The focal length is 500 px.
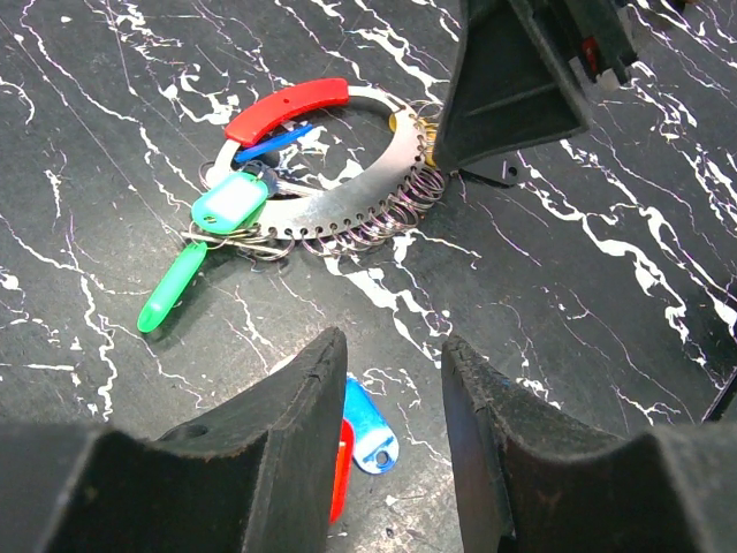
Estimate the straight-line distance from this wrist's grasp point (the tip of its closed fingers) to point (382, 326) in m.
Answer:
0.109

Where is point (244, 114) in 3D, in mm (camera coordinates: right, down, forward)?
(-69, -91, 284)

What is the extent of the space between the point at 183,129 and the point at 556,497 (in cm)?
28.2

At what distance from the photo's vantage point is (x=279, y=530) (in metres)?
0.069

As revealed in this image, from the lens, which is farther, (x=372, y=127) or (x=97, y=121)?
(x=372, y=127)

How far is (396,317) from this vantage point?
0.860 feet

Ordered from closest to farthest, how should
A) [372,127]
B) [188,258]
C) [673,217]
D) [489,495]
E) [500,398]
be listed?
[489,495]
[500,398]
[188,258]
[372,127]
[673,217]

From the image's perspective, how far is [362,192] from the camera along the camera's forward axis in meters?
0.283

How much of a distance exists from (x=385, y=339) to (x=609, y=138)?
234mm

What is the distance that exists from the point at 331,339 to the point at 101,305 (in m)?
0.152

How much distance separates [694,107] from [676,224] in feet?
0.417

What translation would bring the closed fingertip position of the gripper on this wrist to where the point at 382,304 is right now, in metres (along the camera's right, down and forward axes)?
(0.001, -0.004, 0.114)

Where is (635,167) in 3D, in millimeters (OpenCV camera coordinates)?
(192, -78, 345)

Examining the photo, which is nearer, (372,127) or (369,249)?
(369,249)

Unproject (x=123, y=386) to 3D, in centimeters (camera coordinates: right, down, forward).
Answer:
(-10.7, 4.8, 22.3)

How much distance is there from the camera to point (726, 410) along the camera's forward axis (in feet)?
0.934

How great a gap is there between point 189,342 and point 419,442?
4.67 inches

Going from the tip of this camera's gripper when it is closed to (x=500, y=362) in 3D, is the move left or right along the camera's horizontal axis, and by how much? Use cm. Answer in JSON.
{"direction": "right", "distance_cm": 6.4}

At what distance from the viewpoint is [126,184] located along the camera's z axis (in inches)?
10.28

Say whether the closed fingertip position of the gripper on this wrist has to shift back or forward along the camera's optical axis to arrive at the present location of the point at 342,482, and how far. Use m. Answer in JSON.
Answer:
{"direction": "forward", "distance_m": 0.068}

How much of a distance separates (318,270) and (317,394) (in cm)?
16.9

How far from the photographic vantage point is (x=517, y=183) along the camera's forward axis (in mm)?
316

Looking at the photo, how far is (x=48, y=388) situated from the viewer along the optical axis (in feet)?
0.711

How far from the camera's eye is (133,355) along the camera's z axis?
229 millimetres

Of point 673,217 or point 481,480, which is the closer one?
point 481,480

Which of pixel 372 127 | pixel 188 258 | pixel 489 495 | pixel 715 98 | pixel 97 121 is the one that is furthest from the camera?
pixel 715 98

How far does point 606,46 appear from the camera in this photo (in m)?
0.180
